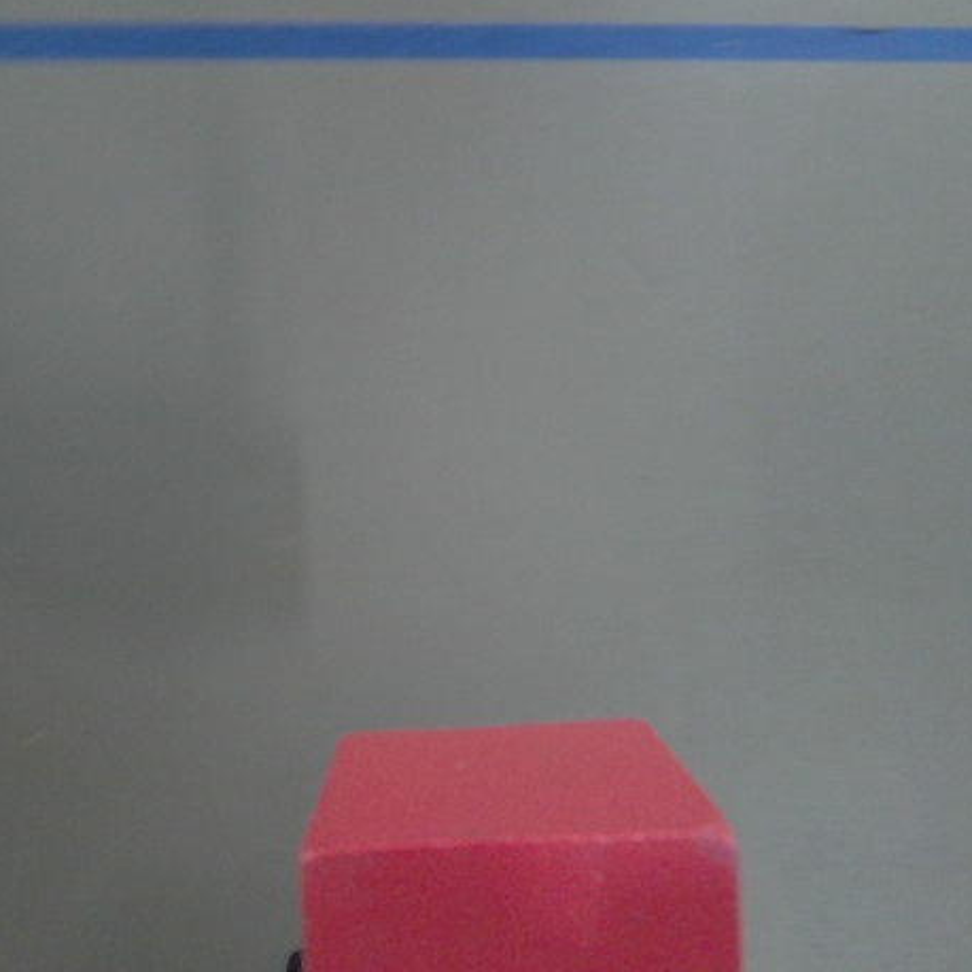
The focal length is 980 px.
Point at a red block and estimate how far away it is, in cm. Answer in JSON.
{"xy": [529, 845], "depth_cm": 11.7}
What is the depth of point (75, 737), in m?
0.271
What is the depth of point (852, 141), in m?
0.287
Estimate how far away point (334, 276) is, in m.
0.278
